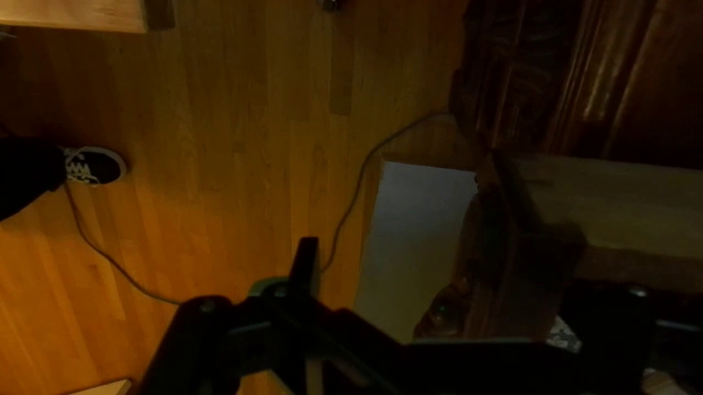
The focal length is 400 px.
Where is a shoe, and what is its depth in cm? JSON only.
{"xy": [96, 168], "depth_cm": 123.1}
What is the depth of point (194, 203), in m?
1.285
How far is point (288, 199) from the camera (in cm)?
122.3
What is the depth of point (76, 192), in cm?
133.0
